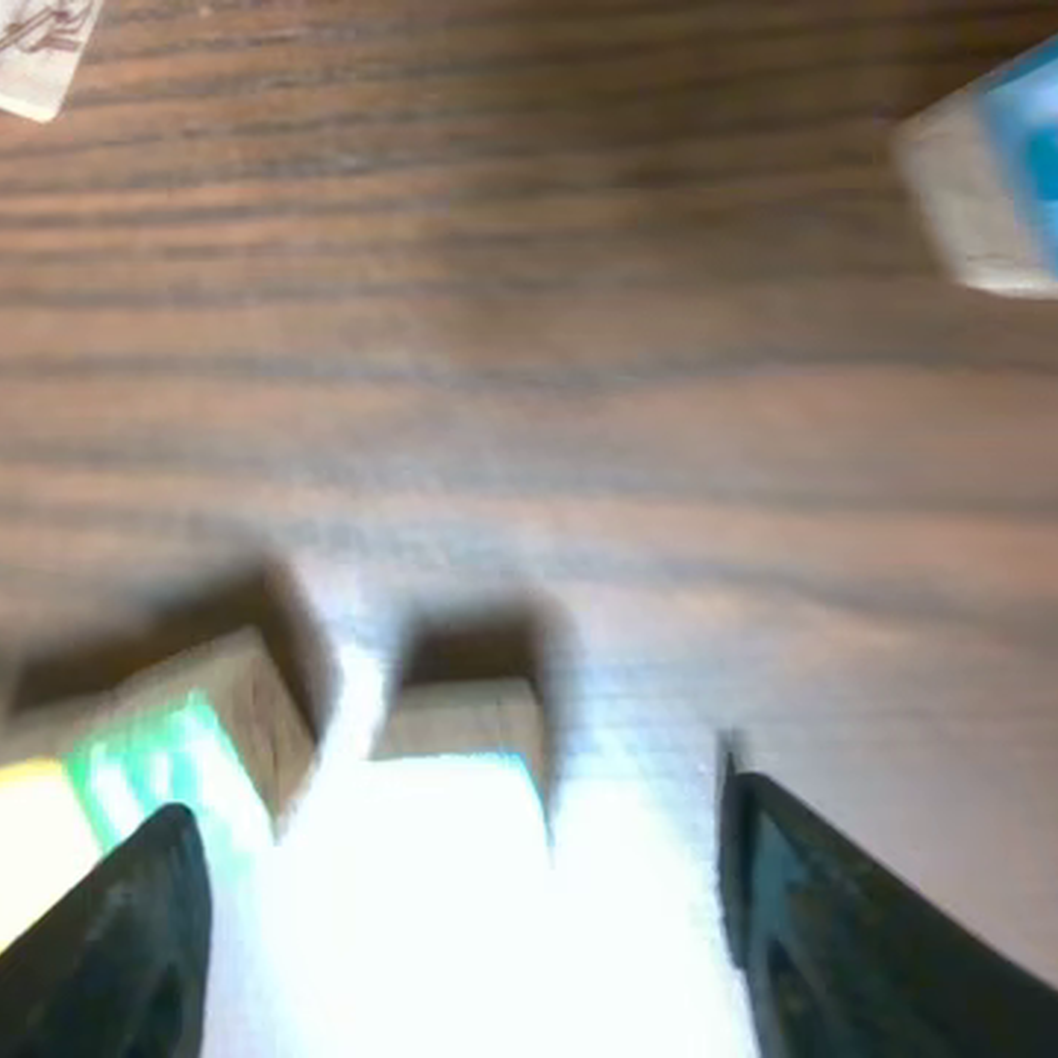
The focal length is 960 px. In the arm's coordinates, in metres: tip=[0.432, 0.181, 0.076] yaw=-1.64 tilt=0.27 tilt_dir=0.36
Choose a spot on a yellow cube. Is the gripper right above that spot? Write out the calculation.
Yellow cube: pixel (1, 836)
Spot straight below the gripper: (494, 634)
Offset right in the picture ≈ -0.082 m
Offset up in the picture ≈ -0.030 m
Picture right, in the arm's axes = (cos(yaw), sin(yaw)) = (cos(-1.64), sin(-1.64)) = (-0.069, -0.998)
Picture up, in the arm's axes = (-sin(yaw), cos(yaw)) = (0.998, -0.069)
Move = offset right · picture right + offset up · picture up = -0.082 · (-0.069, -0.998) + (-0.030) · (0.998, -0.069) = (-0.024, 0.084) m
New position = tip + move = (0.432, 0.181) + (-0.024, 0.084) = (0.408, 0.265) m
Length of the move = √((-0.024)² + 0.084²) = 0.087 m
Lined up (within 0.02 m)? 0.087 ≥ 0.02, so no
